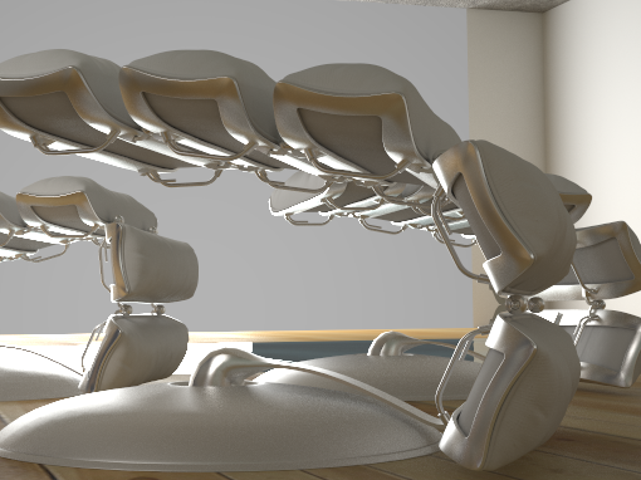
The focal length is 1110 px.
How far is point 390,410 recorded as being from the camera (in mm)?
1270

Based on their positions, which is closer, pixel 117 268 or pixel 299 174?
pixel 117 268

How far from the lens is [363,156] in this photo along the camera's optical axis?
118 cm

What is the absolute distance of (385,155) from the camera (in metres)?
1.14

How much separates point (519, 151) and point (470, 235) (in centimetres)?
655

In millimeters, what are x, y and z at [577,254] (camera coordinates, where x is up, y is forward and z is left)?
(-27, 2088, -462)

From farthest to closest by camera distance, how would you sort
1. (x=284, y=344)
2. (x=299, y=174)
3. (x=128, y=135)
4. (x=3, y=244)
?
1. (x=284, y=344)
2. (x=299, y=174)
3. (x=3, y=244)
4. (x=128, y=135)

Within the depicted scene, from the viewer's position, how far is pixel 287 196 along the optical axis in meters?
2.22

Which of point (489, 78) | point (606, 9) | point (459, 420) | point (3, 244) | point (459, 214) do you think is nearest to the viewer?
point (459, 420)

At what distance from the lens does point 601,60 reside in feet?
27.2

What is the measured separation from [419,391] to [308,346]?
2.77 m

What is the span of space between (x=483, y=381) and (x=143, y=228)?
1.34 metres

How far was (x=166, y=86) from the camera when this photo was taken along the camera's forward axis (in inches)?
41.8

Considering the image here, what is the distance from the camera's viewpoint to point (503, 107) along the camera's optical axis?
883 centimetres

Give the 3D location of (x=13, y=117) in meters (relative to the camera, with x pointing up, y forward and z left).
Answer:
(0.13, 1.15, 0.32)

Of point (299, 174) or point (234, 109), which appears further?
point (299, 174)

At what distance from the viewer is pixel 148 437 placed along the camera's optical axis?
1.09 m

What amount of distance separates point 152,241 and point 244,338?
4108 millimetres

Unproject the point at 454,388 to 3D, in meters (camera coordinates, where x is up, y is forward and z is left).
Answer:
(-0.25, 1.92, -0.22)

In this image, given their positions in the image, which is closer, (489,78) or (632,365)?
(632,365)

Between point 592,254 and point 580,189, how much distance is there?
0.14 m

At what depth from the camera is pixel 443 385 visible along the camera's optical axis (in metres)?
1.08

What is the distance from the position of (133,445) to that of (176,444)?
4 cm
